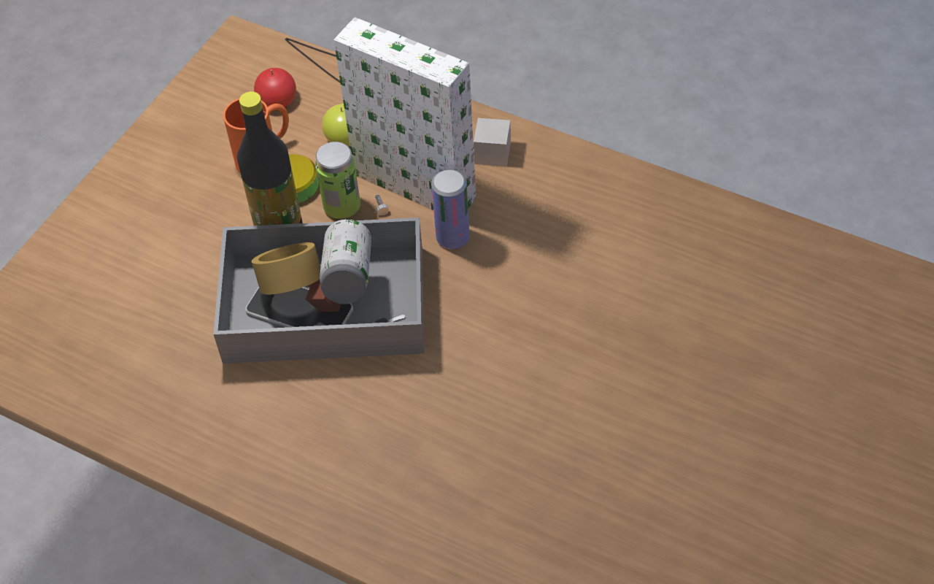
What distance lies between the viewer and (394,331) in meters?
2.046

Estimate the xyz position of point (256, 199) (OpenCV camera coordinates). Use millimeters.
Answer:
(-316, -139, 2124)

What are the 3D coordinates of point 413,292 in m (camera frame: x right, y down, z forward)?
(-0.082, 0.001, 2.160)

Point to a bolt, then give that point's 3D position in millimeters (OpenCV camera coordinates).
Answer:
(381,206), at (-136, -135, 2244)

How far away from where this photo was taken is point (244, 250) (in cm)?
219.4

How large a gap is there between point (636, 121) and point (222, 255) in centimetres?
168.6

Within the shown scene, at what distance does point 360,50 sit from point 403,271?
13.75 inches

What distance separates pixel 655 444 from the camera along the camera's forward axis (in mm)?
1987

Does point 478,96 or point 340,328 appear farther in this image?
point 478,96

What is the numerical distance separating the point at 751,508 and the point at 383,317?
611 mm

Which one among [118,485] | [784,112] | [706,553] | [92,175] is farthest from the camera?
[784,112]

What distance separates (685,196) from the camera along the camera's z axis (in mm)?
2259

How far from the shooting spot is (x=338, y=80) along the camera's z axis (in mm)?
2441

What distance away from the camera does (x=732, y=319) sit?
2.111 metres

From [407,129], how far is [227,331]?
408mm

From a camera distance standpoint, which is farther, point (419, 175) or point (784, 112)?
point (784, 112)

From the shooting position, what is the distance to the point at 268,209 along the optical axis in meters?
2.137

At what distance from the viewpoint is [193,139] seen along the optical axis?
7.792ft
